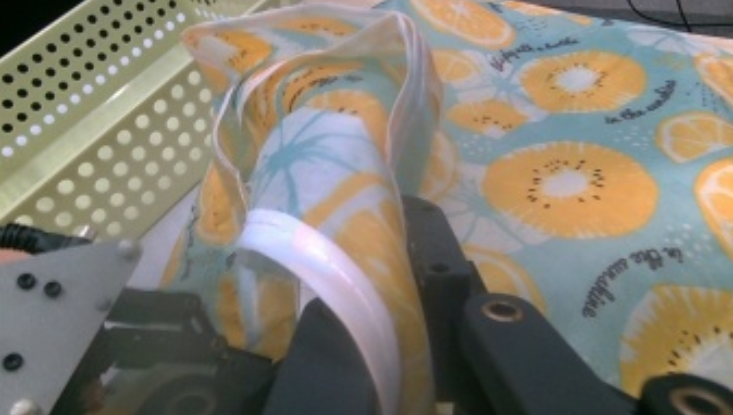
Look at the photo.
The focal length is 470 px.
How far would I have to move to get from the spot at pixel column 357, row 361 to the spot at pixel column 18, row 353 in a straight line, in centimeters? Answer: 12.1 cm.
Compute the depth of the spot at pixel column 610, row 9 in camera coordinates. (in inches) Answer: 52.8 in.
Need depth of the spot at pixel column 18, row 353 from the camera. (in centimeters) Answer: 13.2 cm.
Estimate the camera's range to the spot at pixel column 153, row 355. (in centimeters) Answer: 18.5 cm.
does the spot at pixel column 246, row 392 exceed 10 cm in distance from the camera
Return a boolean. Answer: False
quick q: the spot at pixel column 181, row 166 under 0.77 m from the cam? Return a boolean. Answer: True
